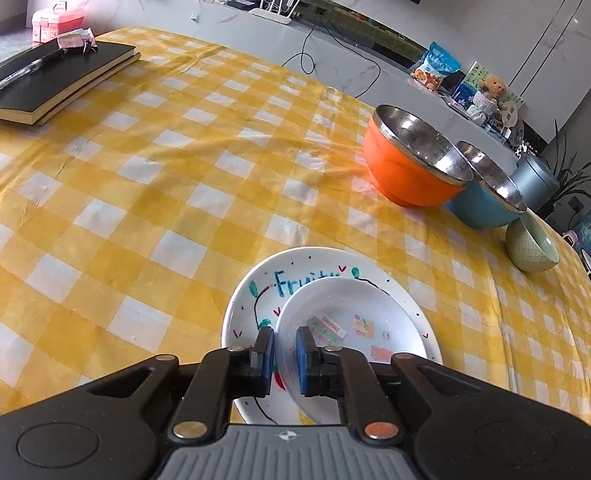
Operator: How far does pixel <319, 434> lie from the point of view of this shot? I need it in centimetres. Roughly is fine. Return JSON.
Robot: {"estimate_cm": 6}
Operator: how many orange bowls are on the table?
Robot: just one
Operator: Is it the case that the small white plate at <346, 311> is closer to the camera than the green bowl at <525, 246>? Return JSON.
Robot: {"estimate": true}
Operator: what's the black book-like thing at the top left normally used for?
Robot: writing notes
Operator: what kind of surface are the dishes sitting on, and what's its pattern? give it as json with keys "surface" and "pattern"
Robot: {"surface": "table with a cloth", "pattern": "yellow and white checks"}
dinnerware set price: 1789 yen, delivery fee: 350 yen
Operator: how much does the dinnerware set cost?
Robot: 1789 yen
